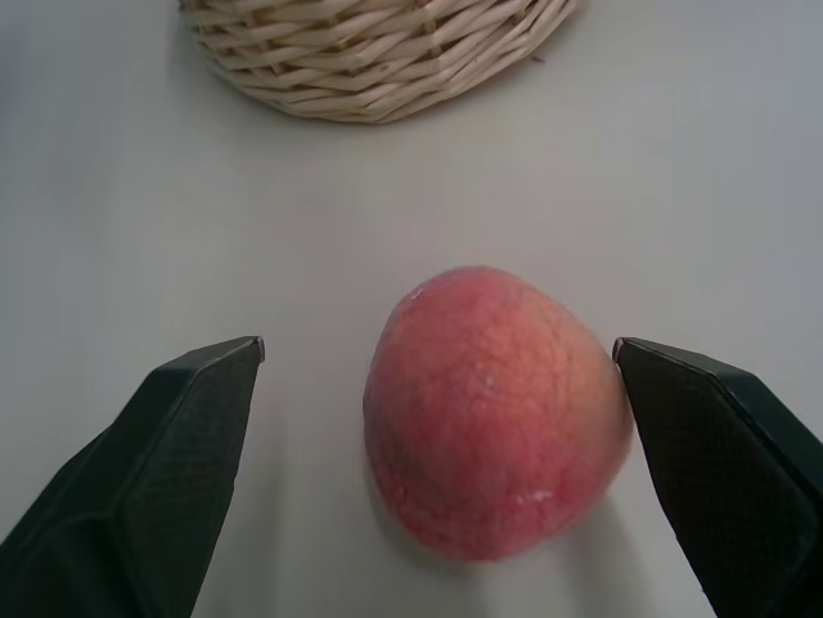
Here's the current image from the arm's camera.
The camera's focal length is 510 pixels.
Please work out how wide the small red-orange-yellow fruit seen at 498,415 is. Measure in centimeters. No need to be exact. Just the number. 5
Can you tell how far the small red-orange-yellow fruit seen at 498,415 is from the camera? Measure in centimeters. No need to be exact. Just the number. 8
